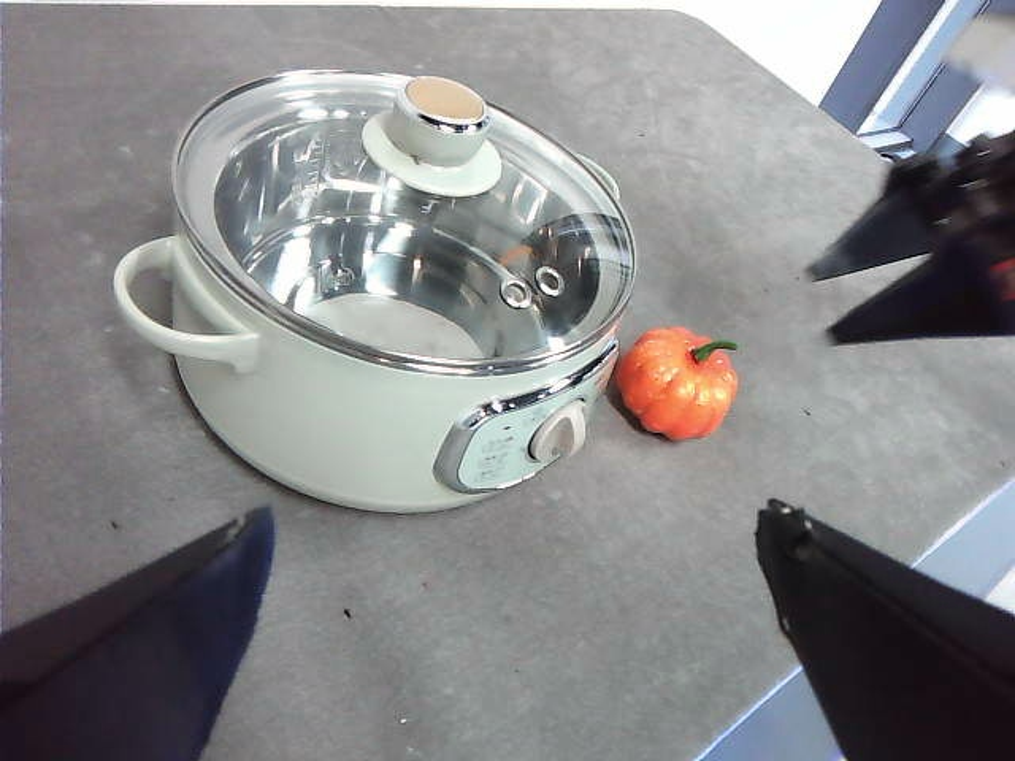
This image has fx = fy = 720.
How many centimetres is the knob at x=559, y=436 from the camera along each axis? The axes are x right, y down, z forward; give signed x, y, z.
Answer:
[2.0, 2.8, 36.5]
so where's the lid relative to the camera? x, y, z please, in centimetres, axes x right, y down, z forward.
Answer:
[-5.0, -8.2, 49.5]
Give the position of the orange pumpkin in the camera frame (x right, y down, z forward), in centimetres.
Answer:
[10.4, -0.3, 48.1]
